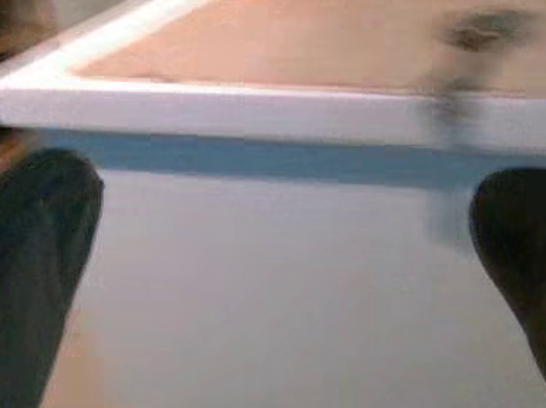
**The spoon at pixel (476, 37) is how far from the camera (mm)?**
431 mm

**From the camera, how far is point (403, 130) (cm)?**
36.7 cm

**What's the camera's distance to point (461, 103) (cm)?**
34.8 cm

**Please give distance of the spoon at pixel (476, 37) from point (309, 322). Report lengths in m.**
0.255 m

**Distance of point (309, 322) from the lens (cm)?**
49.2 cm

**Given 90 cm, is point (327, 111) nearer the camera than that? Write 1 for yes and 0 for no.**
1

